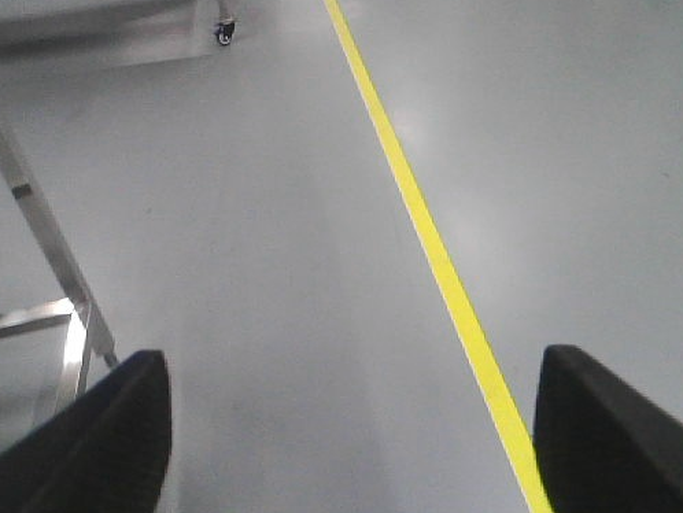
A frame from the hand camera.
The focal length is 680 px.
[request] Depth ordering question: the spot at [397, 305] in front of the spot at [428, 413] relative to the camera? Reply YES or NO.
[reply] NO.
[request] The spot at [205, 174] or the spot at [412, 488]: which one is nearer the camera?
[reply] The spot at [412, 488].
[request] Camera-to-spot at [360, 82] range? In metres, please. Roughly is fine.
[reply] 2.4 m.
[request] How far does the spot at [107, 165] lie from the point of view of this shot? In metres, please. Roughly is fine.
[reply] 2.2 m.
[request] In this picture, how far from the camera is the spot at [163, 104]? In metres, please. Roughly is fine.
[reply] 2.5 m.
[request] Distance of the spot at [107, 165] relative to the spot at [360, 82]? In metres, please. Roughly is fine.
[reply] 0.9 m.
